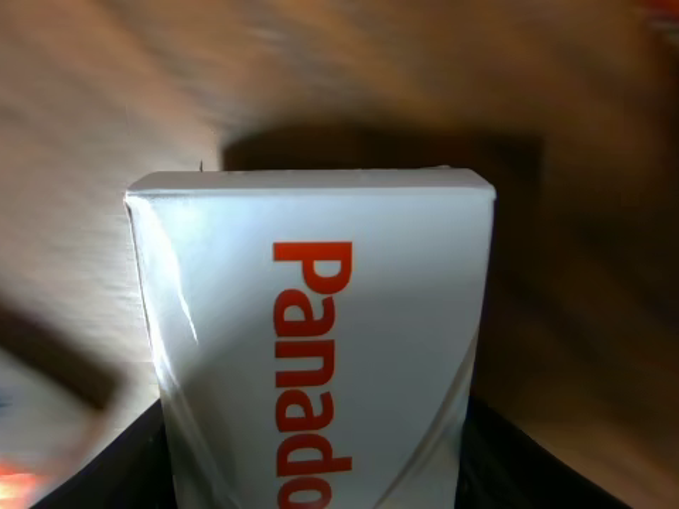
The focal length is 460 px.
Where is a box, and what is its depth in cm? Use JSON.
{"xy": [311, 269], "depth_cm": 6.4}
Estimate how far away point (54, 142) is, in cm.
9.7
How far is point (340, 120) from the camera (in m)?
0.085
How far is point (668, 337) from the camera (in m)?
0.086
